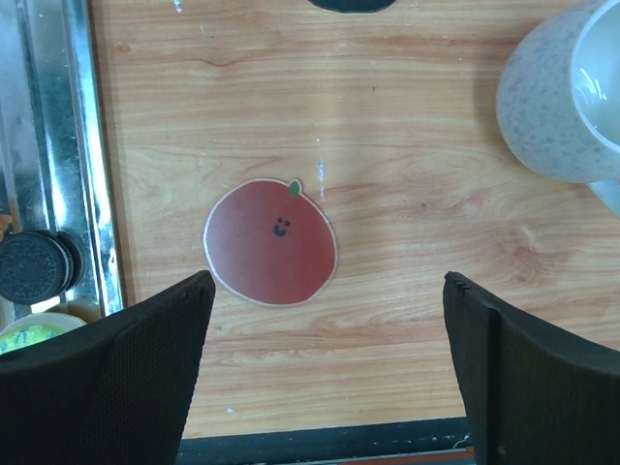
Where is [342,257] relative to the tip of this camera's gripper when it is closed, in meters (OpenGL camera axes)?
(0.015, 0.002, -0.128)

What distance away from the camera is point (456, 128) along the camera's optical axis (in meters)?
0.265

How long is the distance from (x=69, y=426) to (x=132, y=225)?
0.222 metres

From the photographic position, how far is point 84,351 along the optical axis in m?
0.081

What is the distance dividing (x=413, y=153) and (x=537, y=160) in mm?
76

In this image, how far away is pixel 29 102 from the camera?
10.75 inches

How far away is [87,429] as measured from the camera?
0.259ft

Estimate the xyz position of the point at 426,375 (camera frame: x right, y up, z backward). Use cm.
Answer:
(8.2, -10.0, -28.4)

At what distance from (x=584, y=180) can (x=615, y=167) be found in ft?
0.086

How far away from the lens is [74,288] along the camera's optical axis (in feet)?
0.934

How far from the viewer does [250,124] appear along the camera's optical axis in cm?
27.0

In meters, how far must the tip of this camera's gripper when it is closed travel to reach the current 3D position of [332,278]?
0.131

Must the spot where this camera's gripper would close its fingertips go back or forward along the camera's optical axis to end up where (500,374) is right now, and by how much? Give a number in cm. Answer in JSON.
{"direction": "back", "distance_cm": 5.6}

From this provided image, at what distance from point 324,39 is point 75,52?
0.153 metres

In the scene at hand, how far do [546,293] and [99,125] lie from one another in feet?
1.033

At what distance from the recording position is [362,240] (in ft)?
0.904

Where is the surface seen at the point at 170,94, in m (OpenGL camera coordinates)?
(-0.087, 0.087, -0.270)

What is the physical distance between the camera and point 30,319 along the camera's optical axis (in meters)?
0.268

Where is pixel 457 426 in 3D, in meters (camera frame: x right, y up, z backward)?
(0.106, -0.140, -0.290)

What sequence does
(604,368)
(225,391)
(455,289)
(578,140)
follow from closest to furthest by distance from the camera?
1. (604,368)
2. (455,289)
3. (578,140)
4. (225,391)

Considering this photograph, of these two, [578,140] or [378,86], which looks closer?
[578,140]

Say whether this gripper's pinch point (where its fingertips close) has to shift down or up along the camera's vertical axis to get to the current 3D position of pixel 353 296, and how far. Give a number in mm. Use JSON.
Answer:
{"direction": "down", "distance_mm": 25}

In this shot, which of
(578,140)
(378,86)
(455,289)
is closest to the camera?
(455,289)

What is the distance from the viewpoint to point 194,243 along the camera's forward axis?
0.919 ft

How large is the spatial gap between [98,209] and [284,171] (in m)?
0.121

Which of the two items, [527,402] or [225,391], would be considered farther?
[225,391]
